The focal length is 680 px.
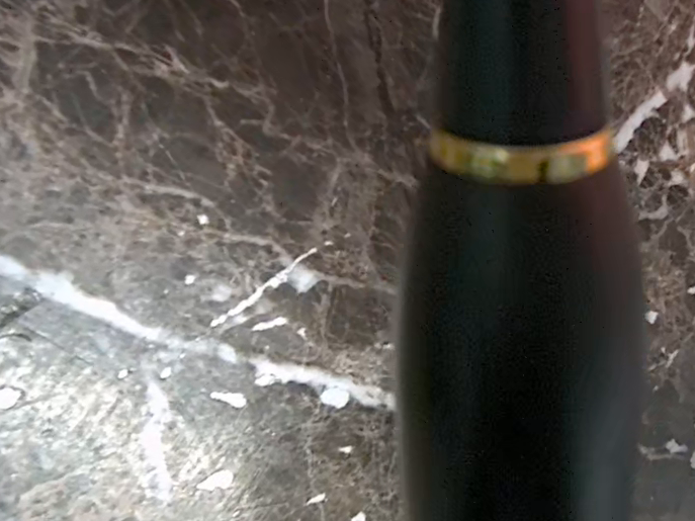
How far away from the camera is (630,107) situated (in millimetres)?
193

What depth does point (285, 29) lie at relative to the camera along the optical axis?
0.532 ft

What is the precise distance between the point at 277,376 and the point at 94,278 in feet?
0.161

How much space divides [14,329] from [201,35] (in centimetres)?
7.2

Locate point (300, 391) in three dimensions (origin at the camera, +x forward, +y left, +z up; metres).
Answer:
(0.194, 0.010, -0.033)

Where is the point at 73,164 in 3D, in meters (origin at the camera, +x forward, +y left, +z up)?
(0.162, 0.055, 0.019)

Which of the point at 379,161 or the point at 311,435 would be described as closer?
the point at 379,161

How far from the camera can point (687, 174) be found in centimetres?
20.7

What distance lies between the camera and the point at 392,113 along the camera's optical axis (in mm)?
175

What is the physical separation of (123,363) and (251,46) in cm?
7.6

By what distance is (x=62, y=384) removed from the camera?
0.177 meters

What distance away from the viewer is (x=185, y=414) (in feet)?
0.615

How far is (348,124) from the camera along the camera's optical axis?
17.3 cm

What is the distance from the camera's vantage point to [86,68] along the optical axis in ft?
0.513

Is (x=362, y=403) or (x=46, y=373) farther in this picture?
(x=362, y=403)

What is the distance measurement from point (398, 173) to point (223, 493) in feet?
0.306

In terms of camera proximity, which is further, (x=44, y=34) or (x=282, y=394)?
(x=282, y=394)

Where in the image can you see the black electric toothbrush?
(519, 288)
